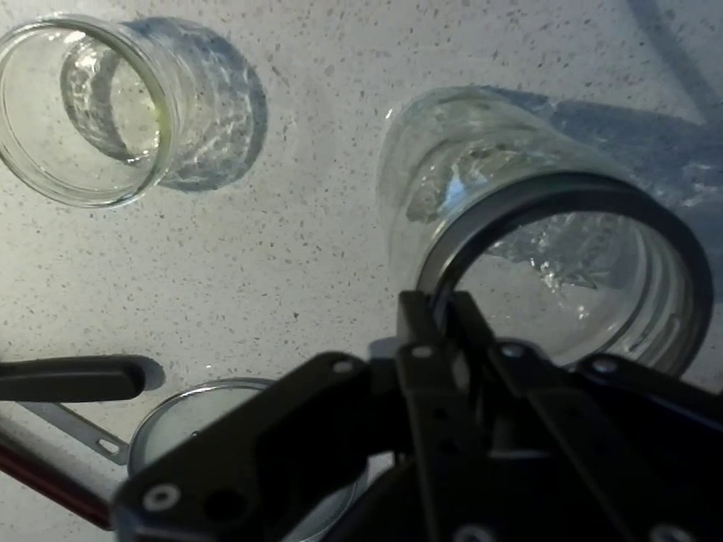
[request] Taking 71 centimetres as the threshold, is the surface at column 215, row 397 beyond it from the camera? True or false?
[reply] false
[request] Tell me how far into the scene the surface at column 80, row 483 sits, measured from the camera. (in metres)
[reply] 0.430 metres
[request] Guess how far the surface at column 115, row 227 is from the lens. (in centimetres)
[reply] 33.2 centimetres
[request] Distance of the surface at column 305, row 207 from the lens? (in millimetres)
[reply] 332 millimetres
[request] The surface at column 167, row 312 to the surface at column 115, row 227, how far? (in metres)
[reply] 0.065 metres
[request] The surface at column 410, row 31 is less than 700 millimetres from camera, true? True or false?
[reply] true
